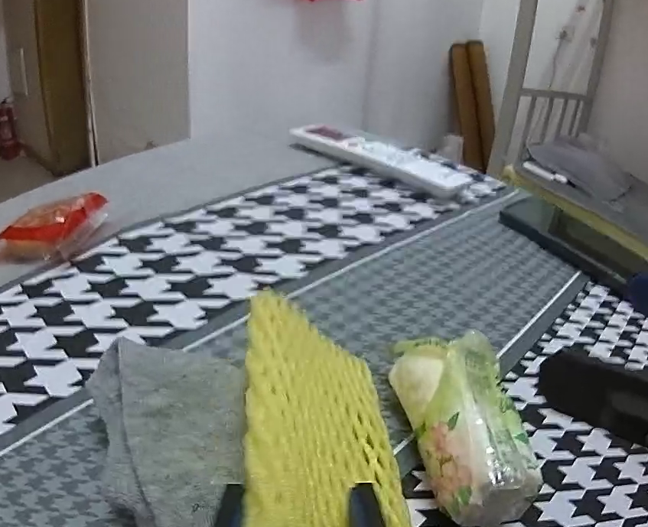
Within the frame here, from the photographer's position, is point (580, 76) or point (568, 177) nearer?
point (568, 177)

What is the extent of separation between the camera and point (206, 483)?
131 mm

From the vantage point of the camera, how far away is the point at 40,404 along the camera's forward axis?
0.573 feet

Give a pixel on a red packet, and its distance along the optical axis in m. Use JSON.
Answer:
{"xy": [50, 222], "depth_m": 0.275}

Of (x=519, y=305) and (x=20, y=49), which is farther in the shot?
(x=20, y=49)

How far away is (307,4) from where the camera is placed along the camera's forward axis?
1.38m

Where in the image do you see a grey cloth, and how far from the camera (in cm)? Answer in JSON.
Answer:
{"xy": [172, 433], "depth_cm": 13.8}

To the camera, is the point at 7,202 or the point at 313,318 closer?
the point at 313,318

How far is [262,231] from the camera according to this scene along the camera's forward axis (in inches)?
12.53

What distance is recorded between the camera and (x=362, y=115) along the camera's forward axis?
70.77 inches

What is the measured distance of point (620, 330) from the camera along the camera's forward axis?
266mm

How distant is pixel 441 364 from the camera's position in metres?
0.17

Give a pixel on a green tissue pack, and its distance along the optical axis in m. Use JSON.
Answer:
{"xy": [470, 433], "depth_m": 0.142}

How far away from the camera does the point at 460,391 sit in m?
0.16

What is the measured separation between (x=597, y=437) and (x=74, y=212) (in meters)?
0.33

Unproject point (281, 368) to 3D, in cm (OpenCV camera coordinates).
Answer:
(-1.3, 3.2, 14.1)

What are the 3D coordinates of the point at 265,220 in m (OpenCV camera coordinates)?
(-0.041, -0.031, 0.333)

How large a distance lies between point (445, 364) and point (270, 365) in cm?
6.9

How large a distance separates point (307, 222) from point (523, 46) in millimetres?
1183

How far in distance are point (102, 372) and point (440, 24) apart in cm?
215.6

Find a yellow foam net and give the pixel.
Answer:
[310,425]
